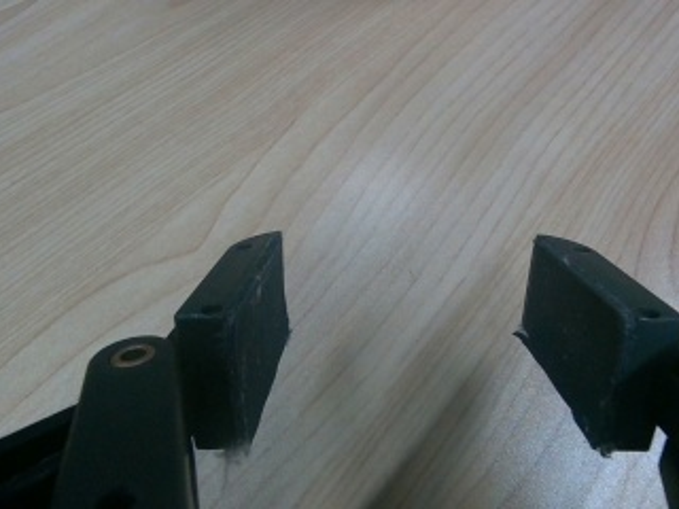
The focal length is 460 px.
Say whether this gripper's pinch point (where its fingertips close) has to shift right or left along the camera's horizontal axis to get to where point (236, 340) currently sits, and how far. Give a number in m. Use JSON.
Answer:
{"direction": "left", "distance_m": 0.032}

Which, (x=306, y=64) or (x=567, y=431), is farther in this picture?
(x=306, y=64)

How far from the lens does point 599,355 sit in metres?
0.074

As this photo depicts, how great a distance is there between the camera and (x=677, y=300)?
0.405 ft

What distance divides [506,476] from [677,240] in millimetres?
88

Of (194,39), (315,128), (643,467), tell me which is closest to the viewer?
(643,467)

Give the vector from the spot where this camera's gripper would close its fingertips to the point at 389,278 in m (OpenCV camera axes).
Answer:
(-0.001, 0.000, 0.022)

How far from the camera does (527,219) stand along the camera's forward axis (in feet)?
0.461

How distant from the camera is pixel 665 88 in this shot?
0.533 ft

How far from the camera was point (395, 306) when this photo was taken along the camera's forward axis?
131mm

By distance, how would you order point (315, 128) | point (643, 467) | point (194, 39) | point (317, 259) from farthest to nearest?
point (194, 39)
point (315, 128)
point (317, 259)
point (643, 467)

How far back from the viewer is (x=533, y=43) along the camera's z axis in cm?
17.9

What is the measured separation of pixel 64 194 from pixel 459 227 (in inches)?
5.22

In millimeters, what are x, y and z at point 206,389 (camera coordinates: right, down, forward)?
(-21, 21, 74)

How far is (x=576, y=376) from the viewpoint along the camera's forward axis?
81 millimetres

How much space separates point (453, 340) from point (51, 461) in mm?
92

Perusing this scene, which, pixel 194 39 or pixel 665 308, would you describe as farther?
pixel 194 39

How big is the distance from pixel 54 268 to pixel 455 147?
0.135m

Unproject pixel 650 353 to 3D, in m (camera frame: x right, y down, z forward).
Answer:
(0.048, 0.015, 0.067)

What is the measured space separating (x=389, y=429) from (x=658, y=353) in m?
0.066

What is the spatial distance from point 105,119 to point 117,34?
1.98 inches

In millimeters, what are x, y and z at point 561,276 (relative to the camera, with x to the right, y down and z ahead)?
(42, 4, 85)

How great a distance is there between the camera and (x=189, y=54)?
0.191 meters

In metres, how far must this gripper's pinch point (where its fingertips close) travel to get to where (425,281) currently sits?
0.023

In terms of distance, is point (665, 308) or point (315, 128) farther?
point (315, 128)

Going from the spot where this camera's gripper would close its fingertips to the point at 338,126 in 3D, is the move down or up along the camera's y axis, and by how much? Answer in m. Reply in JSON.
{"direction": "up", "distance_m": 0.054}

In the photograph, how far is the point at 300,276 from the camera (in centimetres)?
13.8
